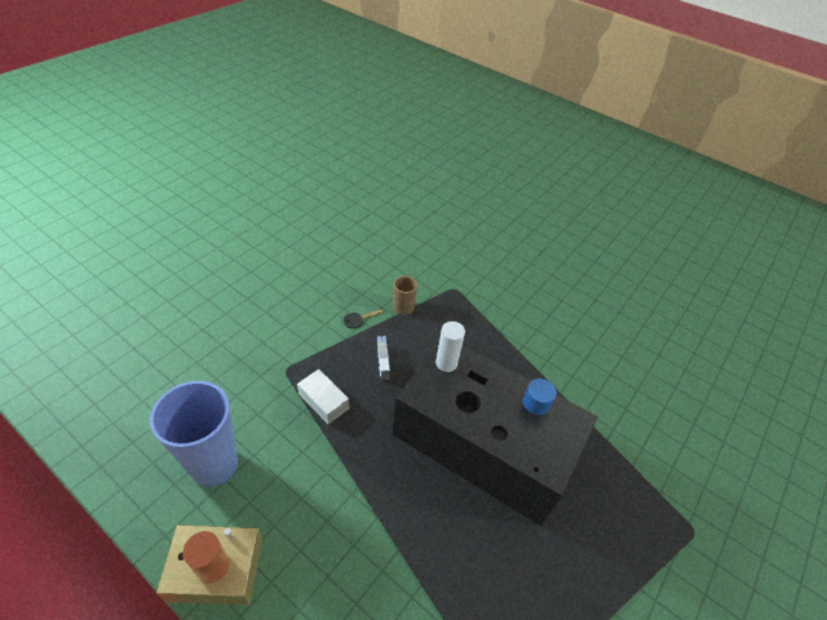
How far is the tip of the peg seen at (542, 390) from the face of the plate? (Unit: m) 0.024 m
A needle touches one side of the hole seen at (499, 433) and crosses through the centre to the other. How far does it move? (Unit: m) 0.018 m
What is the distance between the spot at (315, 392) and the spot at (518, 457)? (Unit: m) 0.243 m
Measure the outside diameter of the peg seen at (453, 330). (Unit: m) 0.024 m
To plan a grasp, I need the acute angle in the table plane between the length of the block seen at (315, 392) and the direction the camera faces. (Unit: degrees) 50 degrees
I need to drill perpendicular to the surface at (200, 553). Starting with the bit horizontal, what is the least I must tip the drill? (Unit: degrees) 90 degrees
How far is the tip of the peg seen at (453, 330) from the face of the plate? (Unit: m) 0.057 m
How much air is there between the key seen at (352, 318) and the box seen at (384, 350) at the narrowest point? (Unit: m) 0.042 m
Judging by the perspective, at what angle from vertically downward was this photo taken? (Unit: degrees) 42 degrees
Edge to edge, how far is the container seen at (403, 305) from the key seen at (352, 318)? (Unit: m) 0.016 m
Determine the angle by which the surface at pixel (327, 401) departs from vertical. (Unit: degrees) 89 degrees
